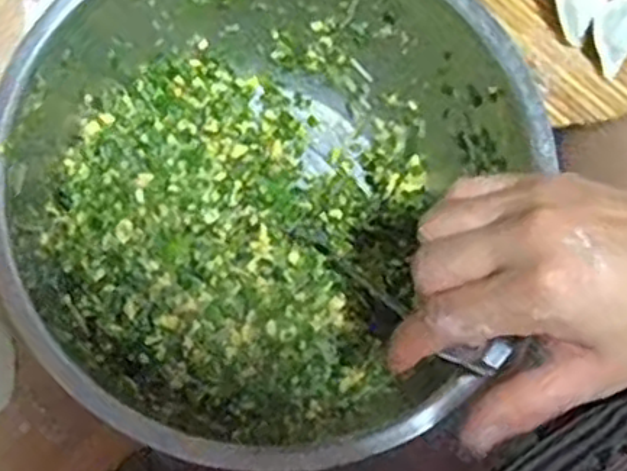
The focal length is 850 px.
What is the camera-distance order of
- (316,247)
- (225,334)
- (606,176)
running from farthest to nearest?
(606,176), (316,247), (225,334)

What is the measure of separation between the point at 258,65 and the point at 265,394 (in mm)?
184

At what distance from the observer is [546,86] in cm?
49.6

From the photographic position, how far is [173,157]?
43.1 cm

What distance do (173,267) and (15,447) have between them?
13.4 cm

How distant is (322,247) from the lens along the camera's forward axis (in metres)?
0.43

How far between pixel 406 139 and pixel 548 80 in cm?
9.0

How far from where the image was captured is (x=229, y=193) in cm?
44.5

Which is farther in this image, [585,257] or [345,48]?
[345,48]

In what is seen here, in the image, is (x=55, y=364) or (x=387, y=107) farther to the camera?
(x=387, y=107)

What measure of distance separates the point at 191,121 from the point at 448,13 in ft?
0.45

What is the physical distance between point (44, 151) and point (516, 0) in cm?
27.4

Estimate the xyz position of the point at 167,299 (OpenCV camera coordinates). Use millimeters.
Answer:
(-67, 29, 384)

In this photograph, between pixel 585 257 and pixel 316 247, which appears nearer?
pixel 585 257

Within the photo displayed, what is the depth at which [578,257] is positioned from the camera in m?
0.32

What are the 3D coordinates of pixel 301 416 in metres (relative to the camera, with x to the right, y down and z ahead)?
(-0.005, 0.085, 0.399)

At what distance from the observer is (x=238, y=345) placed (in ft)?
1.29

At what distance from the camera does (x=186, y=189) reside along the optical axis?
41.5cm

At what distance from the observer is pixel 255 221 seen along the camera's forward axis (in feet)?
1.41

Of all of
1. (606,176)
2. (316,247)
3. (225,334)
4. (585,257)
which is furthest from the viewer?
(606,176)

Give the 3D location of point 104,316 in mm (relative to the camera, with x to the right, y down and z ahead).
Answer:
(-101, 39, 402)

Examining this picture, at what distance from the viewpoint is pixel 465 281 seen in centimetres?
34.3

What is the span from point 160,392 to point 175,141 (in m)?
0.13
